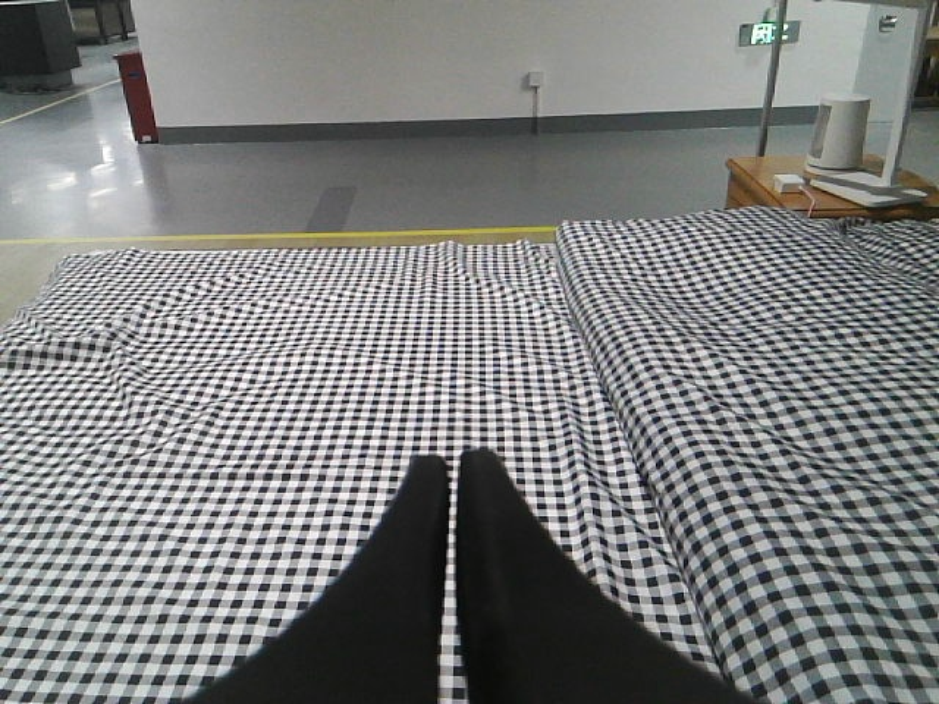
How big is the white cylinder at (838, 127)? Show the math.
True size ≈ 17.8 cm
Endpoints: (833, 168), (844, 94)
Size in pixels = √((844 − 833)² + (168 − 94)²) = 75 px
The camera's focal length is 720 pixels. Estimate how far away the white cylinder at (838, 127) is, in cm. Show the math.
Depth = focal length × true size ÷ size in pixels = 720 × 17.8 ÷ 75 = 170.9 cm
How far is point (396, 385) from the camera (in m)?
1.008
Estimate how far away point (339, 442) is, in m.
0.892
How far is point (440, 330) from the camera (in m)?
1.152
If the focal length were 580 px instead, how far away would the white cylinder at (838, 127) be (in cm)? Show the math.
Depth = focal length × true size ÷ size in pixels = 580 × 17.8 ÷ 75 = 137.7 cm
